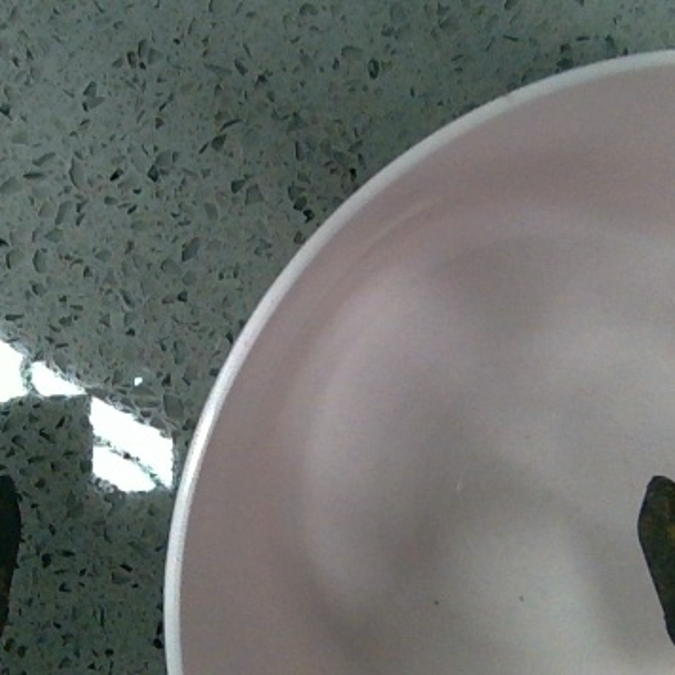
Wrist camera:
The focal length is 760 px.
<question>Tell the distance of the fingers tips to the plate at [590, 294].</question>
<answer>about 6.4 cm</answer>
